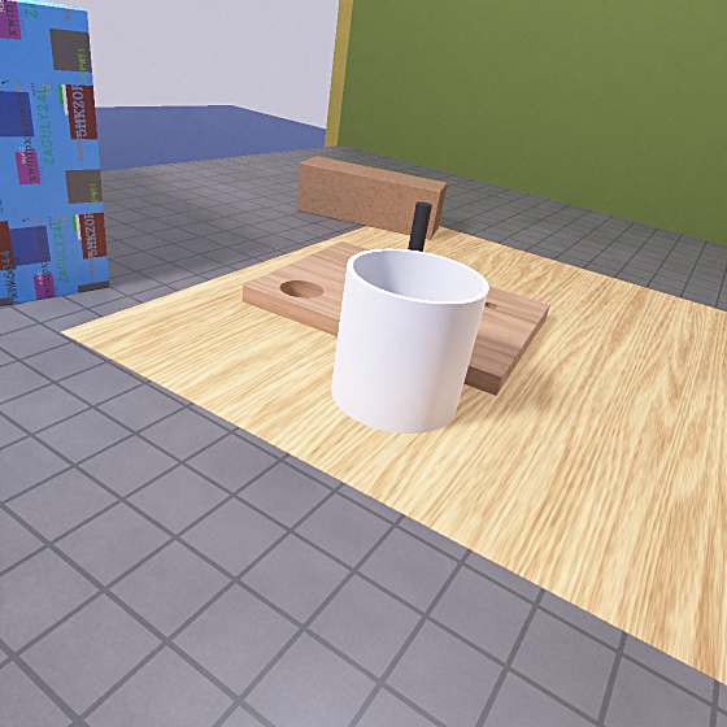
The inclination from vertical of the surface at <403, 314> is 0°.
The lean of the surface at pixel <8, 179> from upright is 0°.
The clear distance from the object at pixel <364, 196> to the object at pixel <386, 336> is 27cm.
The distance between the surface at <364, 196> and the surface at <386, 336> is 36cm.
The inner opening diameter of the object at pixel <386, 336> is 7cm.
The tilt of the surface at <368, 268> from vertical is 0°.
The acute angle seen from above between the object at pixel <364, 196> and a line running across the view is 16°.
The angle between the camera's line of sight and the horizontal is 29°.
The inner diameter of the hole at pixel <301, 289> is 3cm.
